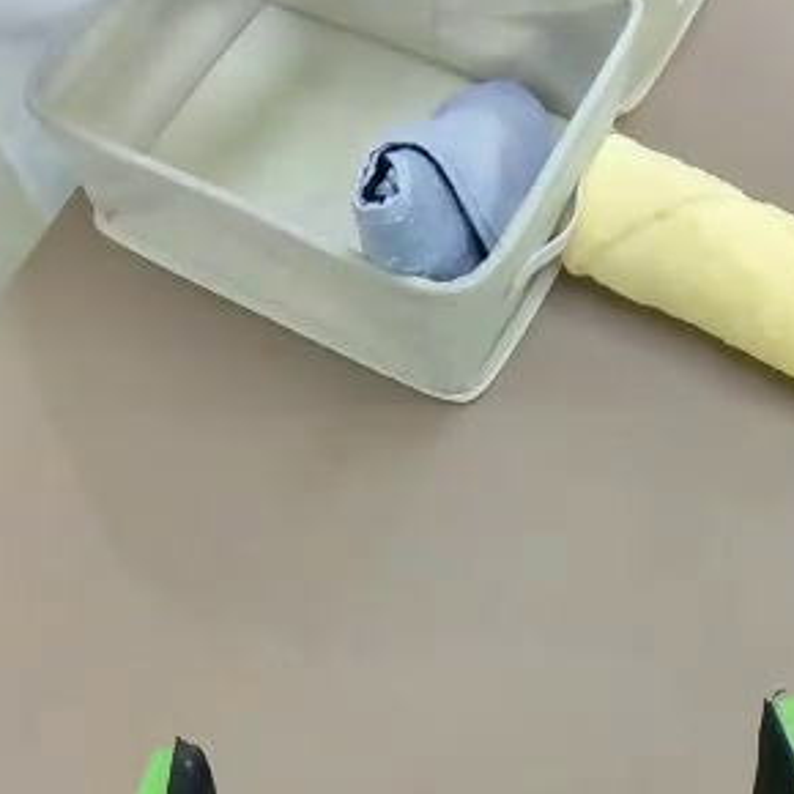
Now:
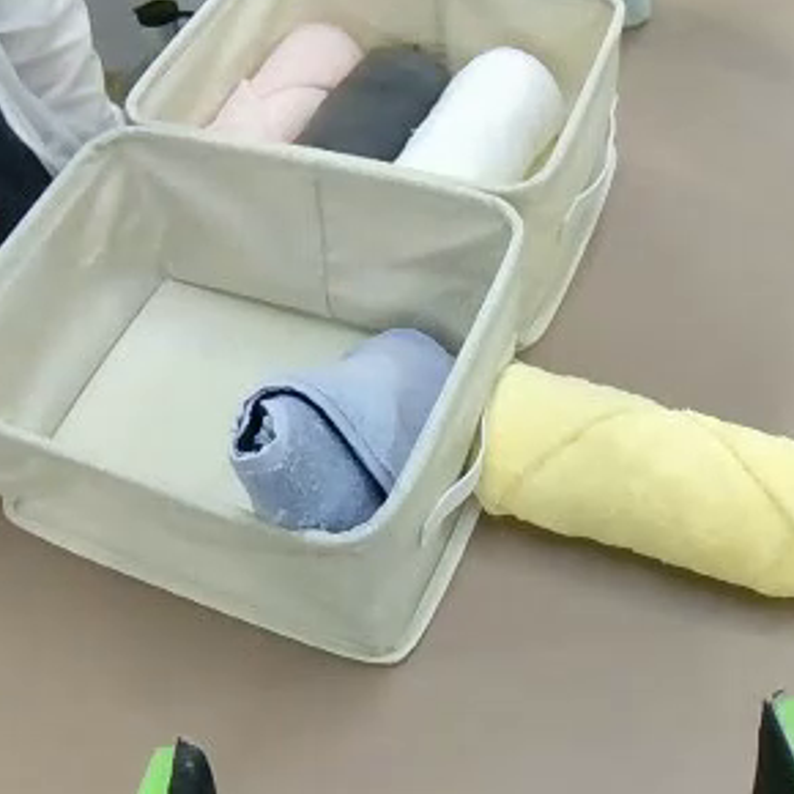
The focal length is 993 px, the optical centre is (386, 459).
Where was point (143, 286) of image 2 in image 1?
[246, 8]
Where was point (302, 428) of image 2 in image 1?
[422, 184]
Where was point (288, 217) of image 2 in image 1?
out of view
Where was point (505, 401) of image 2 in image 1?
[600, 169]
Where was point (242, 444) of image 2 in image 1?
[366, 194]
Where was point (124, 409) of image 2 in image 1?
[219, 129]
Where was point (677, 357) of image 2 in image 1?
[763, 148]
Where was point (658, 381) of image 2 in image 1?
[742, 168]
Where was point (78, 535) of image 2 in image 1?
[170, 251]
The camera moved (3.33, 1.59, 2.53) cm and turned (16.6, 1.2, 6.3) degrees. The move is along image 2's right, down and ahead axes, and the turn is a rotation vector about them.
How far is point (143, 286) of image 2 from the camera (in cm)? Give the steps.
Same point in image 1: (246, 8)
Lens distortion: too large to triangulate
Depth by eye: about 66.7 cm
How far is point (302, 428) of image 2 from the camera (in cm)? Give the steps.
Same point in image 1: (422, 184)
Lens distortion: too large to triangulate
Depth by eye: about 39.3 cm
